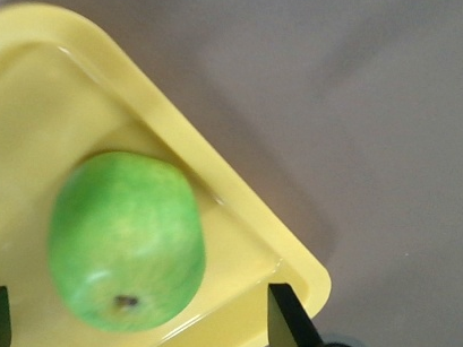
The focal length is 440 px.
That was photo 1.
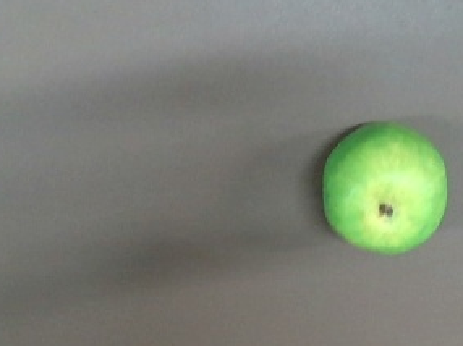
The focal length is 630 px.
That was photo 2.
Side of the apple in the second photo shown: right.
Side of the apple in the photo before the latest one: left.
